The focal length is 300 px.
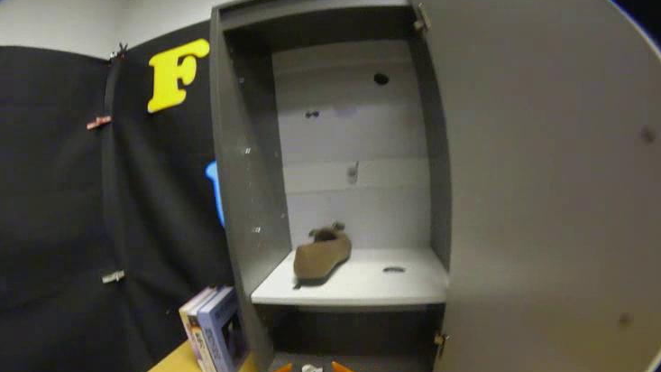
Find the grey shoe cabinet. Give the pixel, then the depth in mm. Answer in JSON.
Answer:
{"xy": [242, 179], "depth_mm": 479}

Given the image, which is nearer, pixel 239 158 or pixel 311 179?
pixel 239 158

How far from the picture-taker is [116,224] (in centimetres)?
82.8

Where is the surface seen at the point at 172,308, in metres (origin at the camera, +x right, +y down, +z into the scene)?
(-0.574, 0.483, 0.870)

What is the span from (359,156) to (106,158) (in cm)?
86.4

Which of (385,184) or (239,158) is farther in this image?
(385,184)

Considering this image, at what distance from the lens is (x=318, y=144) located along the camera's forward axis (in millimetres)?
685

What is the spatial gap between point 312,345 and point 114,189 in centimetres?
86.6

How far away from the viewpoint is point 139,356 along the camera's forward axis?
784 millimetres

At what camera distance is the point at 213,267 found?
85.2cm

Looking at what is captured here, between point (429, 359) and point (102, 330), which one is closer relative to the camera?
point (429, 359)

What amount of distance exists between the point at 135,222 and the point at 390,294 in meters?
0.881

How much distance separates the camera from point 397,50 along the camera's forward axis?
2.066ft

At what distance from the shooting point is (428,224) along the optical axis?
2.173 feet

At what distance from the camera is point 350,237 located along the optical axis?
694 mm

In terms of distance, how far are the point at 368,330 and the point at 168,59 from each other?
1150mm

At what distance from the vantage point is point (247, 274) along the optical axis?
1.476 ft

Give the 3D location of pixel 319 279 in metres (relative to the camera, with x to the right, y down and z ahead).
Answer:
(-0.018, 0.189, 0.499)
